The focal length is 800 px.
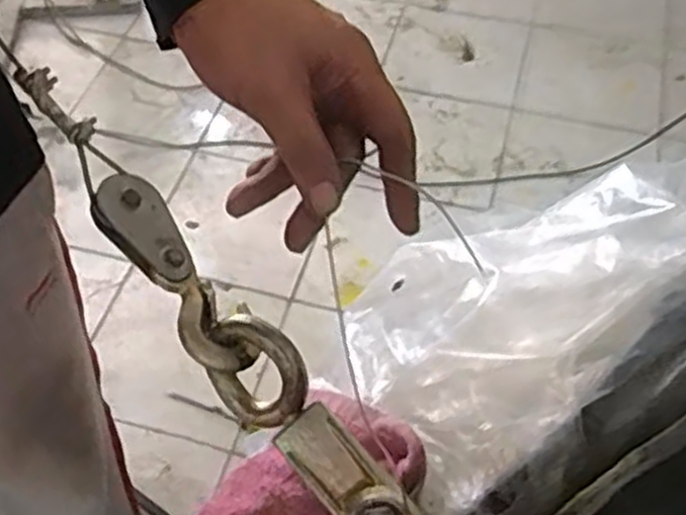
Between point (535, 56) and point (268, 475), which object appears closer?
point (268, 475)

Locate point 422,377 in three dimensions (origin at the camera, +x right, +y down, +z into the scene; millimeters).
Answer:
(55, 85, 561)

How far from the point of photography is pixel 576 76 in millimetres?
1972

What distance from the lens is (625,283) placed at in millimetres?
519

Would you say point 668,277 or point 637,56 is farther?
point 637,56

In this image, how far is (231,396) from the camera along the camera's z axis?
0.481m

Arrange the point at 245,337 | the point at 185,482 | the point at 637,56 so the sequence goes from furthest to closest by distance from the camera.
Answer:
the point at 637,56, the point at 185,482, the point at 245,337

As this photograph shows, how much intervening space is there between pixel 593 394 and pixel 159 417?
977 mm

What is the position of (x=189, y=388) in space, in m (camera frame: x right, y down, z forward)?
(-0.266, 0.226, 1.362)

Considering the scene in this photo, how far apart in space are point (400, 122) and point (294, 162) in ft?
0.181

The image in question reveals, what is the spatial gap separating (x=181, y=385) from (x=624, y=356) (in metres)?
0.996

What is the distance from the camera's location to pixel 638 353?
1.638ft

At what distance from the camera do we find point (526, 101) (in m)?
1.956

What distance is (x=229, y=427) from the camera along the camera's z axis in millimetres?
1282

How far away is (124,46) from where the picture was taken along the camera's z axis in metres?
1.864

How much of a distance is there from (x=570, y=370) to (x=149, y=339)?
3.525ft

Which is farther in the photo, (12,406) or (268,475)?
(12,406)

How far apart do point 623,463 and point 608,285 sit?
0.130 metres

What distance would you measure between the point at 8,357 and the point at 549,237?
40.2 cm

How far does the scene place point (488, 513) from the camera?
49.7 centimetres

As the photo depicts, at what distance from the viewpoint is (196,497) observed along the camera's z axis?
1222 mm

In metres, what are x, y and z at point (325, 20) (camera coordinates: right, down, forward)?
(-0.009, -0.110, 0.374)

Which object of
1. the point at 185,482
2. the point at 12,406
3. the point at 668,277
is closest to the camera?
the point at 668,277
